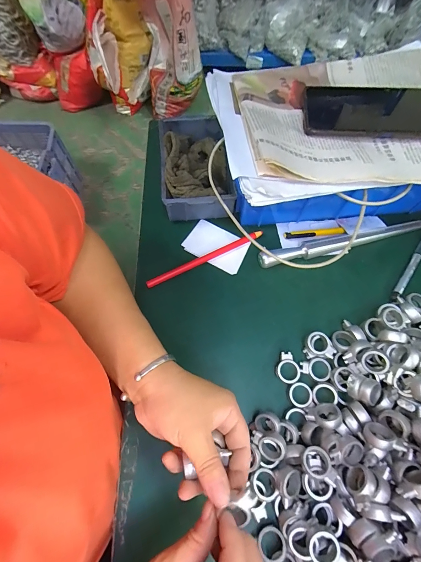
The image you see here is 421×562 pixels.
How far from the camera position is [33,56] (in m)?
1.937

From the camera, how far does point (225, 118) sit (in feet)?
1.067

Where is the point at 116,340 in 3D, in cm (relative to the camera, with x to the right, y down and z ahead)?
(-8.6, 5.4, 25.3)

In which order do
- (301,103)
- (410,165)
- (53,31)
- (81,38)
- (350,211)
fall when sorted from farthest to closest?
(53,31), (81,38), (350,211), (301,103), (410,165)

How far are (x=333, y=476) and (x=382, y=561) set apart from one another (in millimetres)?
67

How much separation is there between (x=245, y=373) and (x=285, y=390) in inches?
1.86

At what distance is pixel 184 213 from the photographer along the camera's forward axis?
0.371 m

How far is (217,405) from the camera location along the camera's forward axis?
0.760 feet

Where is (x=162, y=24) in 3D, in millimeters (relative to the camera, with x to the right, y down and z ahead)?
(-205, -1102, 1185)

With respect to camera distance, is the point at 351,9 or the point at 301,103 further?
the point at 351,9

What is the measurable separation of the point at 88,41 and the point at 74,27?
0.264 m

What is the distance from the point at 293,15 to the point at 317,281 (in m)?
1.534

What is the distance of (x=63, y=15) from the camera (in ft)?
5.049

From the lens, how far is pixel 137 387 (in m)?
0.237

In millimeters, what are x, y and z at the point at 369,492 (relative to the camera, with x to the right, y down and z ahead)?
(136, 181, 236)

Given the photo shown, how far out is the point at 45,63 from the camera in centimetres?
185.5

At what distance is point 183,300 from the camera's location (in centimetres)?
35.2

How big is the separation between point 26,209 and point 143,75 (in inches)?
65.62

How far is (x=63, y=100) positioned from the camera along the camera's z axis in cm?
181.3

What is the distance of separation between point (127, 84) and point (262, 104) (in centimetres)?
156.9

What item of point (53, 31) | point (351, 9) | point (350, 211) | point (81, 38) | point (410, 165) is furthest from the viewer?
point (53, 31)

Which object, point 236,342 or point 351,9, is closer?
point 236,342
